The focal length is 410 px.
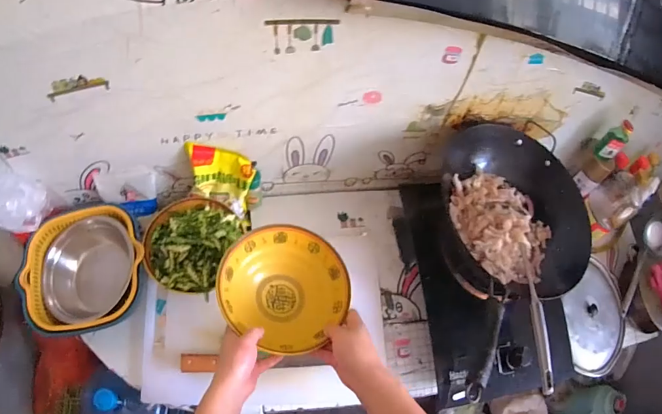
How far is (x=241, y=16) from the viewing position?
0.460 m

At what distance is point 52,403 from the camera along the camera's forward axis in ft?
3.091

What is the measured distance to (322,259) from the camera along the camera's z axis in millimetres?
595

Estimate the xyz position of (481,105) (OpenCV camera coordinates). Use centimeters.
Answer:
(28.0, -18.9, 68.7)

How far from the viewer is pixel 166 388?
58.5cm

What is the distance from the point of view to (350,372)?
44.7 cm

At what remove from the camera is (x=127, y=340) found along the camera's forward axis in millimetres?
657

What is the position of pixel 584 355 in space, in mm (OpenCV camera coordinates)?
(606, 289, 748)

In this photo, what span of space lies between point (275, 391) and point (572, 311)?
68.8 centimetres

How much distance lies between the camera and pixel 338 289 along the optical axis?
1.863ft

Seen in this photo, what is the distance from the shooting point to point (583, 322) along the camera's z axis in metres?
0.785

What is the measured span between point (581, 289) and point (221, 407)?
0.860 meters

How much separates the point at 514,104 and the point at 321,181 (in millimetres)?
422

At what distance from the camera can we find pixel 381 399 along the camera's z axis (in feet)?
1.336

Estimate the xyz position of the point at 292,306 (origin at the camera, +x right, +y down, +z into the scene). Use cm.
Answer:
(-5.6, 14.8, 59.0)
